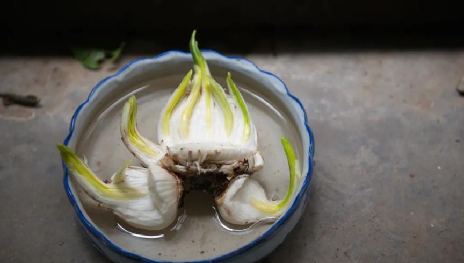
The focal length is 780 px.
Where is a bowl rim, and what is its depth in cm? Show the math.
Location: (225, 256)
Edge pixels: (64, 174), (311, 161)
Size in pixels = sqrt((311 - 64)^2 + (174 - 161)^2) = 247 px
Physical size ≈ 19.0 cm
Distance = focal length * physical size / size in pixels = 780 * 19.0 / 247 = 60.0 cm
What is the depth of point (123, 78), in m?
0.70
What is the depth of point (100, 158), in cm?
68.7
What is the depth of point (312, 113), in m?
0.77
